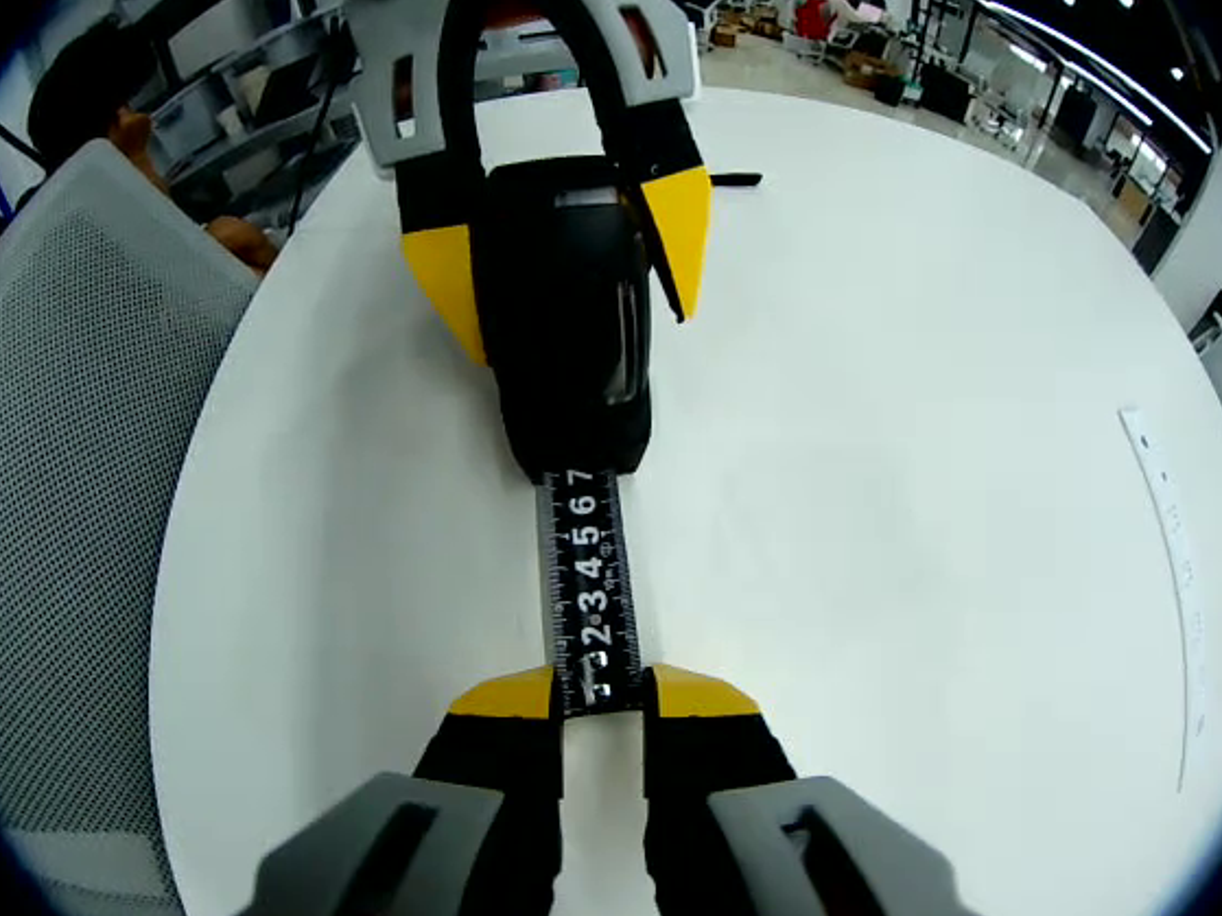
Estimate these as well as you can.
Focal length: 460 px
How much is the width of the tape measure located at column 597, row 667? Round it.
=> 2 cm
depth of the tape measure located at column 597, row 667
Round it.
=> 11 cm
